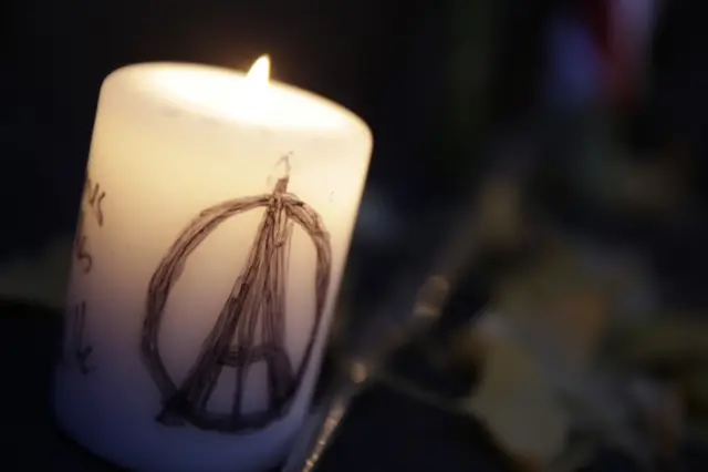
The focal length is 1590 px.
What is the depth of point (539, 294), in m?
0.539
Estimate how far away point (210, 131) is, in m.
0.380
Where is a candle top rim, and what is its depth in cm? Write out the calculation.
Location: (235, 83)
Edges: (108, 74), (367, 125)
Apparent span = sqrt((367 - 108)^2 + (125 - 74)^2) = 264 px
Physical span: about 7.0 cm
Depth = focal length * physical span / apparent span = 1590 * 7.0 / 264 = 42.2 cm
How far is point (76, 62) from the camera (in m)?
0.541
